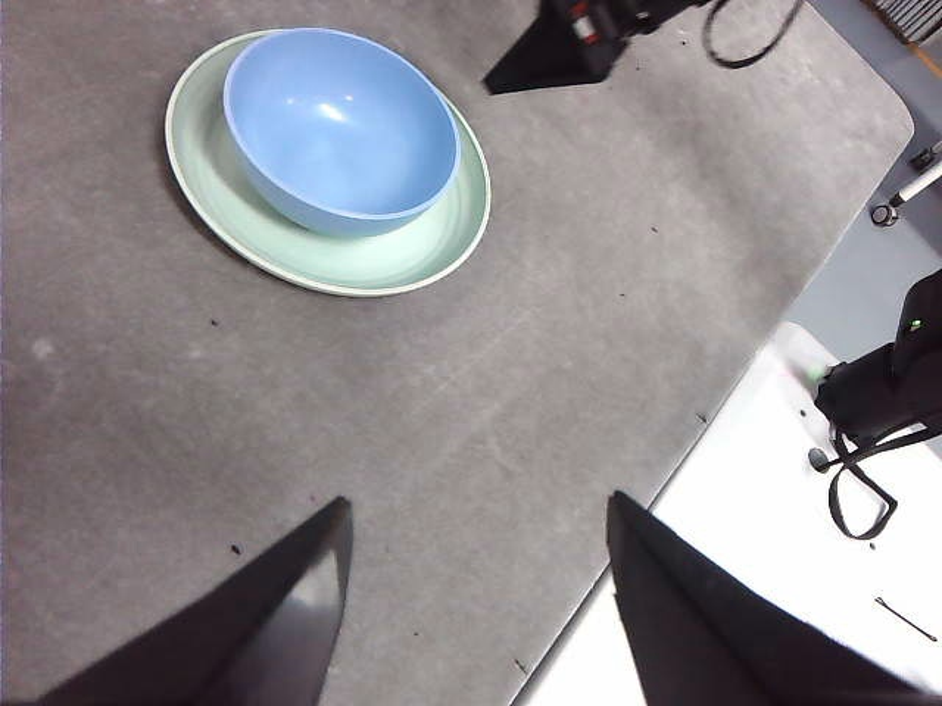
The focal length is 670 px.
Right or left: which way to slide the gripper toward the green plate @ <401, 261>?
Left.
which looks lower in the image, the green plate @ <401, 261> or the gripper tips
The gripper tips.
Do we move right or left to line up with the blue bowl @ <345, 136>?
Left.
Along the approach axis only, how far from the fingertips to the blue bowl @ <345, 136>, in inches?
About 14.0 in.
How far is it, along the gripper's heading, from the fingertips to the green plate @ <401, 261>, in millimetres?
About 313 mm.
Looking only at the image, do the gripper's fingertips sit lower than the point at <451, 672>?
No.
